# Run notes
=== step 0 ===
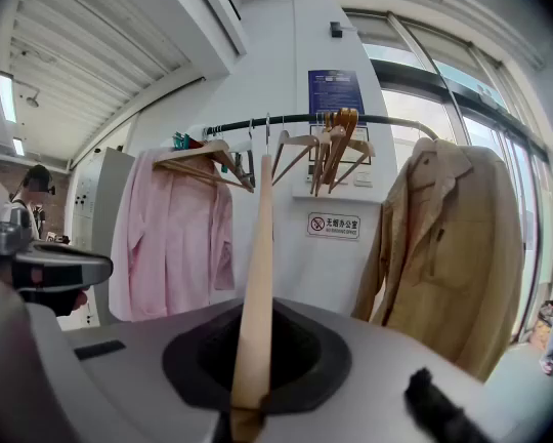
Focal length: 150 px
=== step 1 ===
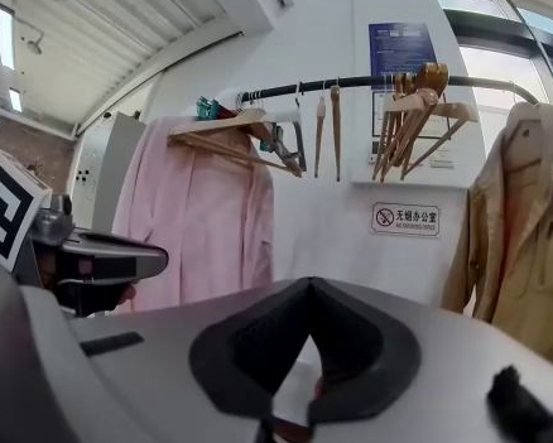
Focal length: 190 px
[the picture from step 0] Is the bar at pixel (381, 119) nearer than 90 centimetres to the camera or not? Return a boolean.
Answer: true
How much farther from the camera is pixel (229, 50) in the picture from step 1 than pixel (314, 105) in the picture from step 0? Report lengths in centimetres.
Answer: 29.3
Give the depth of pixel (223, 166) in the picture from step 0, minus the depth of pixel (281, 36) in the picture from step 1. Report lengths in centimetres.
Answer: -22.9
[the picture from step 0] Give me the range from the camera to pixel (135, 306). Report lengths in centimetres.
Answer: 29.0
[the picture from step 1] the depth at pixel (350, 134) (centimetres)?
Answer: 67.6
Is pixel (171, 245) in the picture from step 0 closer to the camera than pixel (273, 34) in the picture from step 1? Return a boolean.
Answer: true
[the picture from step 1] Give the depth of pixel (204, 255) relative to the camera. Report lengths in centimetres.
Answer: 46.0
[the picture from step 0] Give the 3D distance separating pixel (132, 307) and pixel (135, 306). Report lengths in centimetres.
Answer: 0.9
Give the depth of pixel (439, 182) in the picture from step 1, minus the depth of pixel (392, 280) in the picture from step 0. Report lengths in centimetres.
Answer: 13.2
